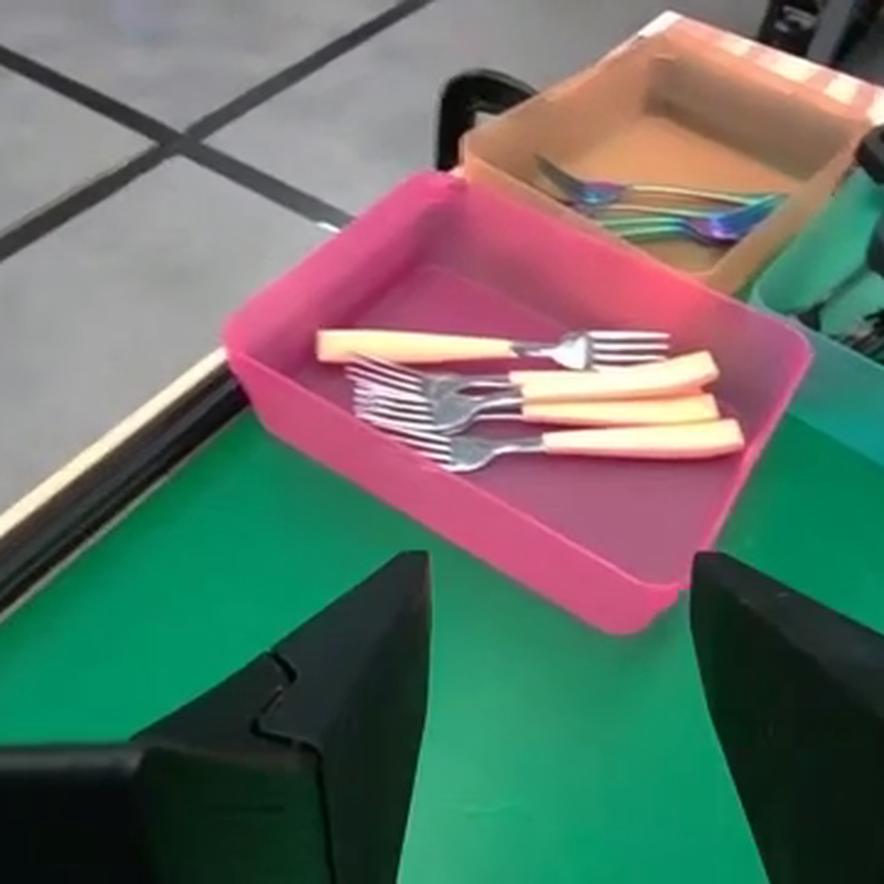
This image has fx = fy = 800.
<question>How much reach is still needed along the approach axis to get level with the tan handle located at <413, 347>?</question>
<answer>35.8 cm along the approach axis.</answer>
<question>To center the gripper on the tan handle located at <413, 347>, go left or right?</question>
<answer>Left, I think.</answer>
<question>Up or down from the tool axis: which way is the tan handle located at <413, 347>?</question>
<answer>You'd move down.</answer>
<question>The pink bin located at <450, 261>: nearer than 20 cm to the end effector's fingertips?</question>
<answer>nope</answer>
